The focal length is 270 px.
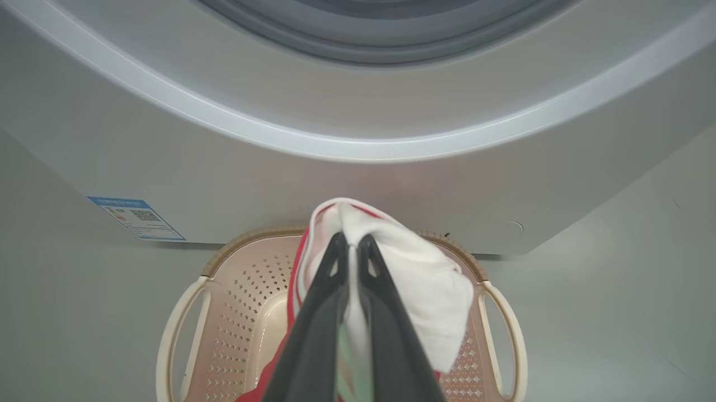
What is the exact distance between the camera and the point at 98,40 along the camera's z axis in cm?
15.7

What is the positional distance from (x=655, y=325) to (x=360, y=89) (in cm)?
57.1

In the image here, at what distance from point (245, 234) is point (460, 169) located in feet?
0.701

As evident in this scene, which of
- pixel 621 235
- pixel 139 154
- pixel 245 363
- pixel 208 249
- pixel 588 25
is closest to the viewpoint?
pixel 588 25

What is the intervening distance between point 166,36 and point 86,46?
48mm

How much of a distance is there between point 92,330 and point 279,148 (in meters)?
0.350

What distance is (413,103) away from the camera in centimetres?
20.4

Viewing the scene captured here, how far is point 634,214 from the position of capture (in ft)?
1.686

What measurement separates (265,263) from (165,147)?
0.505 ft

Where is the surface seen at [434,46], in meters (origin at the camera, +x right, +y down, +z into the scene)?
(0.050, -0.111, 0.171)

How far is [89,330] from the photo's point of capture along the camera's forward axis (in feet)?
1.065

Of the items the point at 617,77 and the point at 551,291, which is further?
the point at 551,291

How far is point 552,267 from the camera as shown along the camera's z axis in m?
0.434

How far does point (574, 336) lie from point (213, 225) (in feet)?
1.694

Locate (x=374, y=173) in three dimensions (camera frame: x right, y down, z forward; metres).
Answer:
(0.016, -0.040, 0.249)

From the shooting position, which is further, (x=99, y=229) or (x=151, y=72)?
(x=99, y=229)

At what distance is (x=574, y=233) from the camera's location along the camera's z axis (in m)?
0.475

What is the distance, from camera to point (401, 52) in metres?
0.174

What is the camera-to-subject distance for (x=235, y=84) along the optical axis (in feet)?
0.622

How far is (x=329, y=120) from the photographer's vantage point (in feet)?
0.706

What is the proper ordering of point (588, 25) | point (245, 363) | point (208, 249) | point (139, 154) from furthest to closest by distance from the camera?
point (208, 249)
point (245, 363)
point (139, 154)
point (588, 25)

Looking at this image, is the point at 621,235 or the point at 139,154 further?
the point at 621,235

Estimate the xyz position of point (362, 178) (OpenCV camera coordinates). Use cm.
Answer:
(0.4, -3.7, 25.6)
